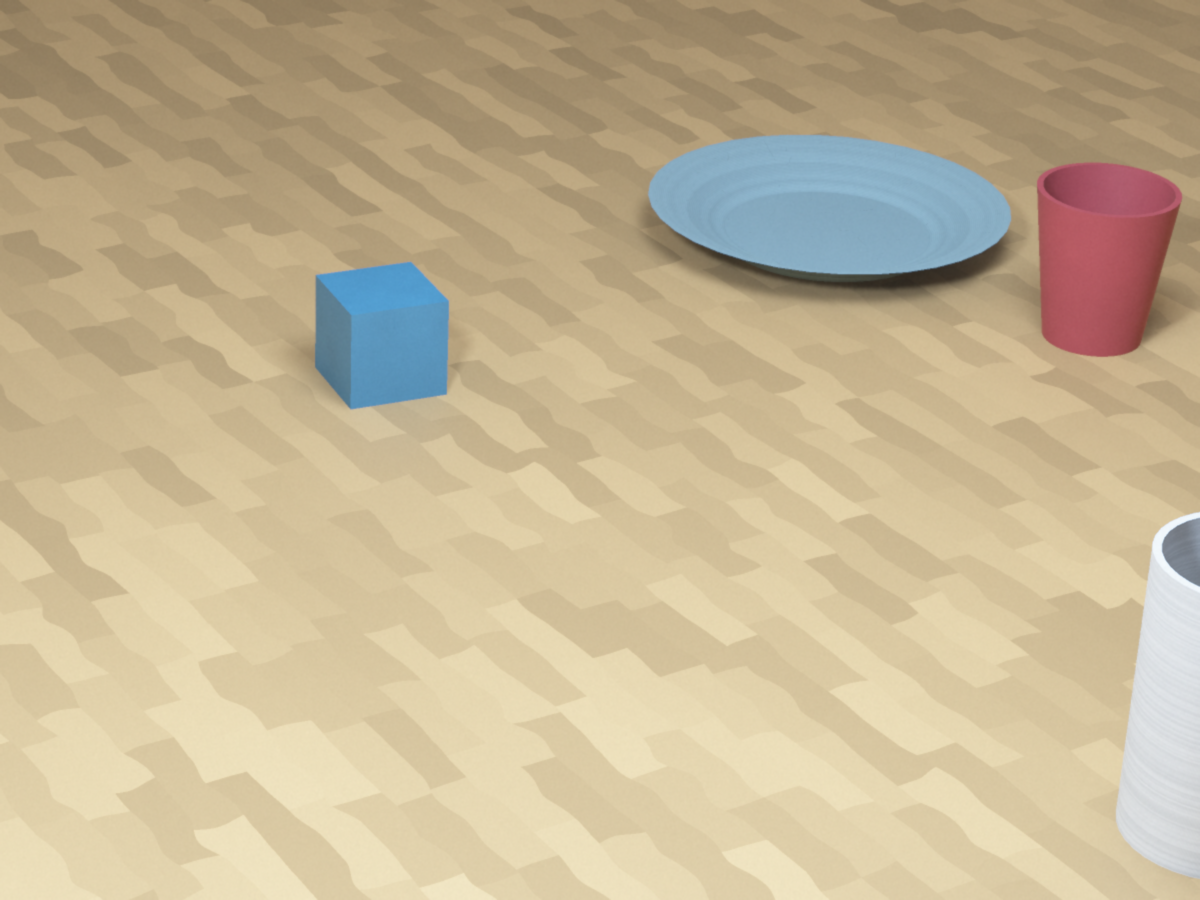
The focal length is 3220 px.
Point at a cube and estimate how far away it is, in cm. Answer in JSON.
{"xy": [381, 335], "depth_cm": 143.0}
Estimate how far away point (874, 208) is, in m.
1.667
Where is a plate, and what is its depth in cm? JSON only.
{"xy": [829, 206], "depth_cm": 166.7}
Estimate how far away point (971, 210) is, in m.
1.644
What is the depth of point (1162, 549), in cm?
113.0
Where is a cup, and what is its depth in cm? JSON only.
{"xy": [1101, 253], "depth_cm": 149.4}
